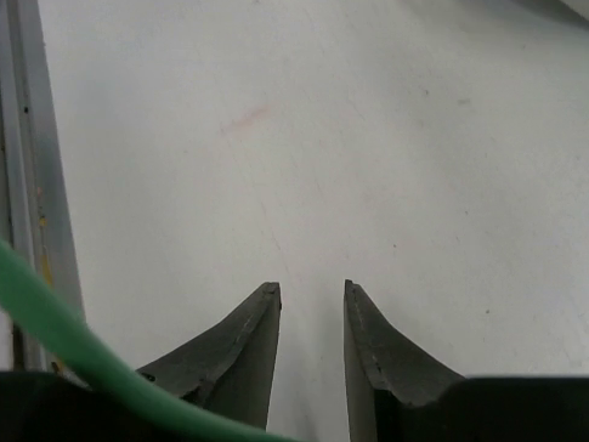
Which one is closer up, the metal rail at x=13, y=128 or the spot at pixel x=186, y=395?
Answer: the spot at pixel x=186, y=395
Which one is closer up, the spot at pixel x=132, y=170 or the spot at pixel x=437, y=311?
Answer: the spot at pixel x=437, y=311
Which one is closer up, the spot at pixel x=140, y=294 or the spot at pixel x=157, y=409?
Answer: the spot at pixel x=157, y=409
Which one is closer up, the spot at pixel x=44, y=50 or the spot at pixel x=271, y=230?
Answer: the spot at pixel x=271, y=230
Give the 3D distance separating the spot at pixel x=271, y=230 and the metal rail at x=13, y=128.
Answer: 196 millimeters
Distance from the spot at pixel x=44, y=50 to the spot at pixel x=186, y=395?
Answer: 316 millimeters
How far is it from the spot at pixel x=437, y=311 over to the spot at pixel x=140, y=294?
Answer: 131 millimeters
